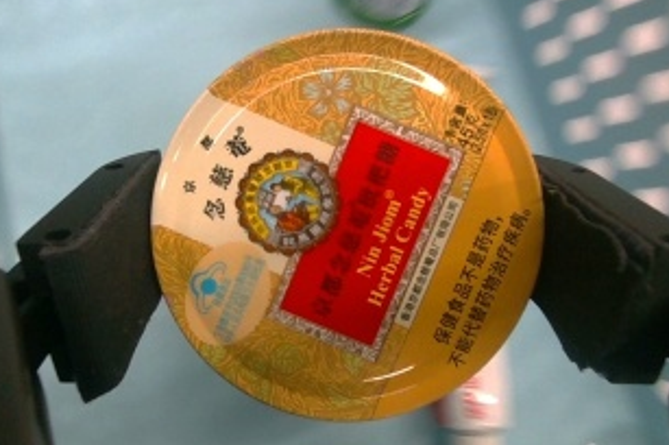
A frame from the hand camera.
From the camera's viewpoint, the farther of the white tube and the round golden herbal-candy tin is the white tube.
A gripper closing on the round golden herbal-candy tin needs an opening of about 6.5 cm.
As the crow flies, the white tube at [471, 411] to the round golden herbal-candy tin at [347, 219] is 9.2 cm.
